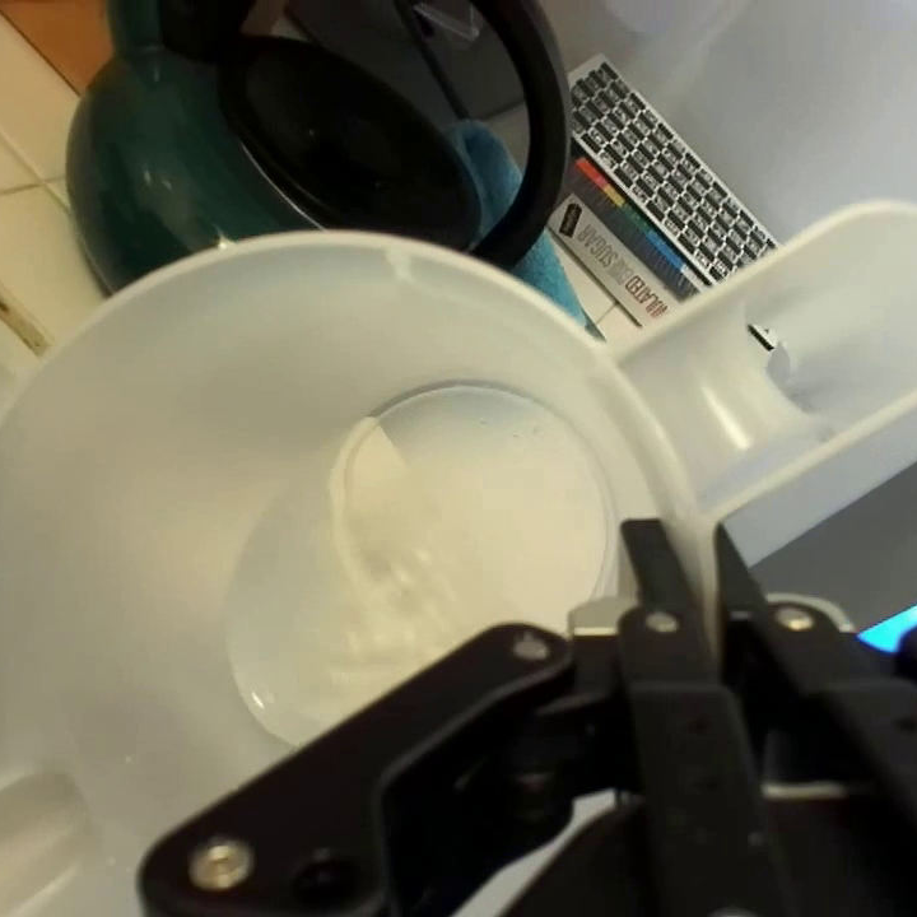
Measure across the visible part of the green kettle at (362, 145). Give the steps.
Actual span ≈ 21.7 cm
Endpoints: (68, 145), (568, 145)
Span in the image = 568 − 68 = 500 px
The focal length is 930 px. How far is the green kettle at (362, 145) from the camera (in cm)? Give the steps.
Depth = focal length × actual span / span in the image = 930 × 21.7 / 500 = 40.4 cm
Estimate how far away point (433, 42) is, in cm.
78.1
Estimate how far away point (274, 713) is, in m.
0.207
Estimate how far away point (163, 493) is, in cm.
19.3
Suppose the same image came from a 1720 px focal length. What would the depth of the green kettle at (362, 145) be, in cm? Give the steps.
Depth = focal length × actual span / span in the image = 1720 × 21.7 / 500 = 74.6 cm
